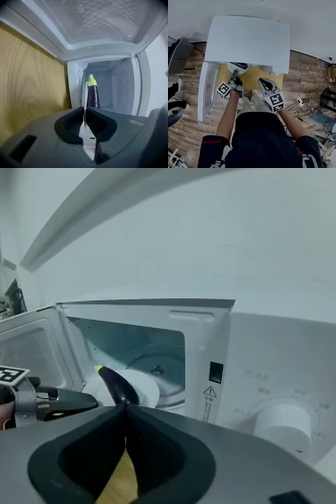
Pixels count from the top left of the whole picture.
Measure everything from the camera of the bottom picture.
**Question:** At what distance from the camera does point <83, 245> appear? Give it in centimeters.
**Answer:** 82 centimeters

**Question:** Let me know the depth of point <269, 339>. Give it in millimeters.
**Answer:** 81 millimeters

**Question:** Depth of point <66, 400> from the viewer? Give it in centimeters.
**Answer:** 19 centimeters

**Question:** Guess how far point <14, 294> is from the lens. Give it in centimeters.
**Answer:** 147 centimeters

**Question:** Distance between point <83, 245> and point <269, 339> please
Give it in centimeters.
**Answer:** 112 centimeters

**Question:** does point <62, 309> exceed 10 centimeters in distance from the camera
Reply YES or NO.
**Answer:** YES

